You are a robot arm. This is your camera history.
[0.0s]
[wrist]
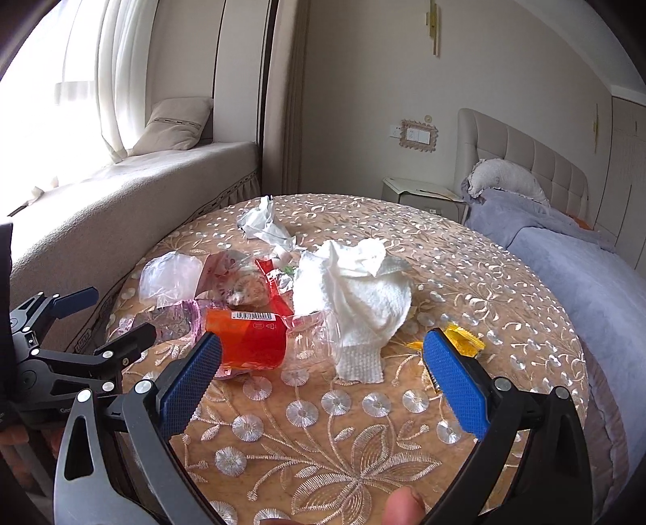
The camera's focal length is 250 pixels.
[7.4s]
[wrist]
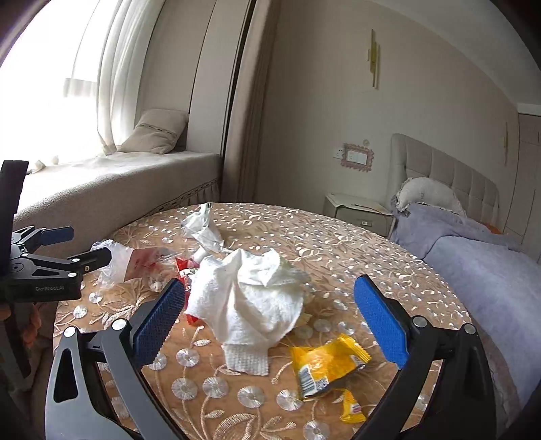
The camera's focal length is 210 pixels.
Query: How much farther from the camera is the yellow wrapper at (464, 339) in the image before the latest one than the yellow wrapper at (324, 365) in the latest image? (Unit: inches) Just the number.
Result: 2.0
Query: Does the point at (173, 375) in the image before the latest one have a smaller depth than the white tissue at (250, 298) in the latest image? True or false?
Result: true
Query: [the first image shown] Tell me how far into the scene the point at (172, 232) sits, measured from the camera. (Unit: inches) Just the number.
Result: 17.5
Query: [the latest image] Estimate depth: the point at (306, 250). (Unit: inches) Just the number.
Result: 17.1
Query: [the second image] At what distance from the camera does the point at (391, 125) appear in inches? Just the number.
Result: 54.8
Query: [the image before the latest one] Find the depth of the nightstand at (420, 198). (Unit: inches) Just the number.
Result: 51.0
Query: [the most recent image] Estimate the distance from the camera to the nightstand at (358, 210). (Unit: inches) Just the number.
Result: 51.2
